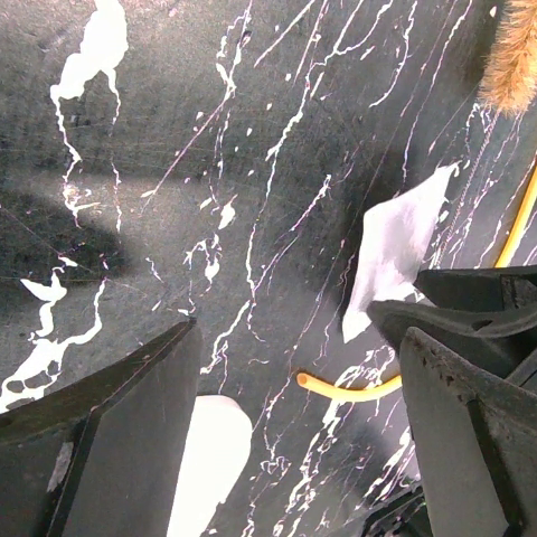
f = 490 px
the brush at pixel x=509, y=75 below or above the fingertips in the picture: above
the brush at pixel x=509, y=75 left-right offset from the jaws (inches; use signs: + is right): 4
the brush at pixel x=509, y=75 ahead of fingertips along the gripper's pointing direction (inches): 5
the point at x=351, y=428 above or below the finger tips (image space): below
